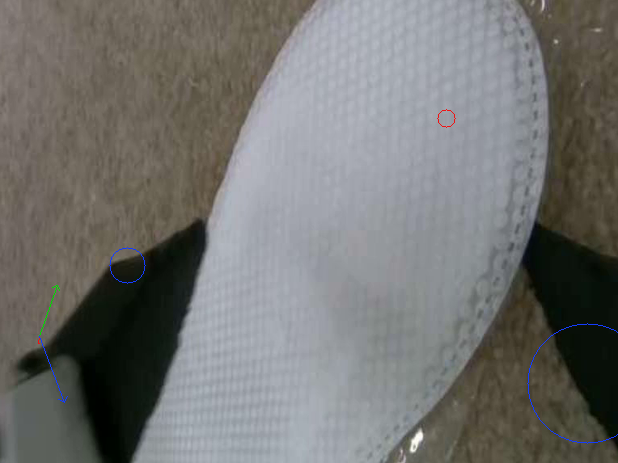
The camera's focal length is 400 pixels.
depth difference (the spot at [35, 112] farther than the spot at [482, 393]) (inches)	7
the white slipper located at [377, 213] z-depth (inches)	6
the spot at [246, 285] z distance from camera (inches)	7
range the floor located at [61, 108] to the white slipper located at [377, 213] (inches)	10
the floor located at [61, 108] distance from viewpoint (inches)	12
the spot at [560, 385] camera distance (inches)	5
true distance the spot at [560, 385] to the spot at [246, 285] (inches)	5
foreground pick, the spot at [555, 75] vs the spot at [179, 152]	spot at [555, 75]
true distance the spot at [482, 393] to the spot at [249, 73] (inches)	6
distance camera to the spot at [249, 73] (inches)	8
